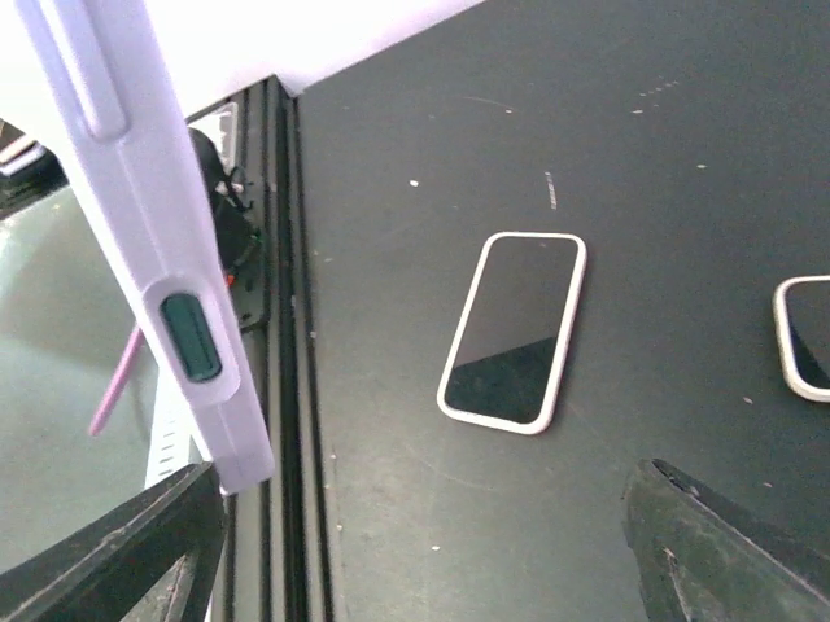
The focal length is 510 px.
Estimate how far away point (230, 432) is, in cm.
8.8
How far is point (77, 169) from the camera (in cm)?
5.8
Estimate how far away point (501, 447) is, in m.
0.325
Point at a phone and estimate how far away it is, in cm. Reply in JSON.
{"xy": [506, 362], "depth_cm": 34.3}
